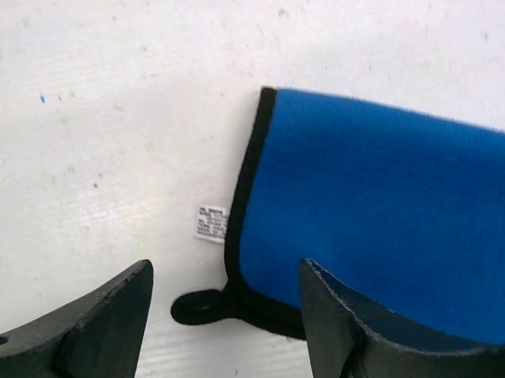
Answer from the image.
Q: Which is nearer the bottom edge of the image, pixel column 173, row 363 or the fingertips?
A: pixel column 173, row 363
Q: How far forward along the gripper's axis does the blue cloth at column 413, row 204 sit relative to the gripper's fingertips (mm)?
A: 53 mm
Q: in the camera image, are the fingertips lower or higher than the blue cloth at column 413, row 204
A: lower
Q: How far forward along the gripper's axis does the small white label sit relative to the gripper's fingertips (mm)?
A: 58 mm
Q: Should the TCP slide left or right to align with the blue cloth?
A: right
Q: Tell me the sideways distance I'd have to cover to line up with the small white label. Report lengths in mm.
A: 11 mm to the left
